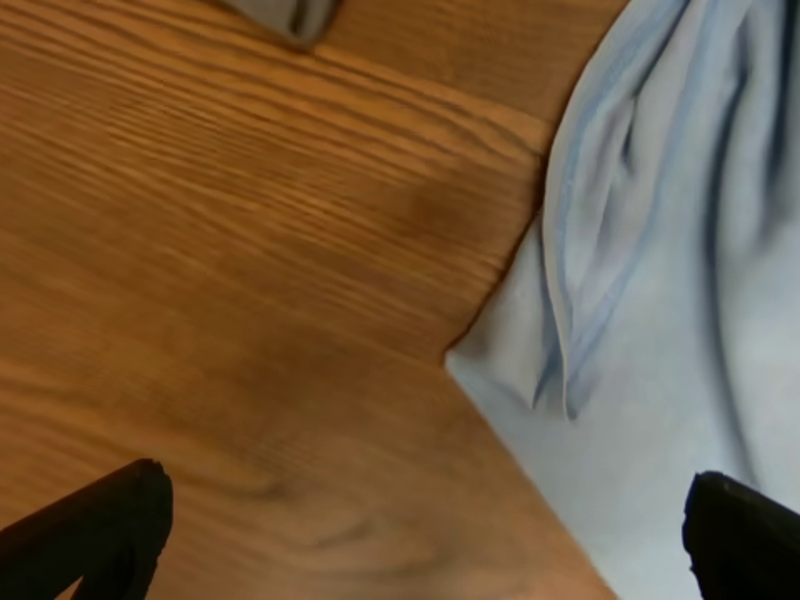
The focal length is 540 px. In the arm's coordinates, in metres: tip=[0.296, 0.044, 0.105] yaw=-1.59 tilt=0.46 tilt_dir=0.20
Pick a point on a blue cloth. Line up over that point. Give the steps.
Blue cloth: at (717, 330)
Where the gripper would land: (460, 390)
Offset right in the image ≈ 0.091 m
Offset up in the image ≈ 0.024 m
Image right, in the arm's axes = (cos(yaw), sin(yaw)) = (cos(-1.59), sin(-1.59)) = (-0.019, -1.000)
Image up, in the arm's axes = (-sin(yaw), cos(yaw)) = (1.000, -0.019)
Move = offset right · image right + offset up · image up = 0.091 · (-0.019, -1.000) + 0.024 · (1.000, -0.019) = (0.022, -0.091) m
New position = tip + move = (0.296, 0.044) + (0.022, -0.091) = (0.318, -0.047) m
Length of the move = √(0.022² + (-0.091)²) = 0.094 m
Lined up before the move (within 0.02 m)? 0.094 ≥ 0.02, so no
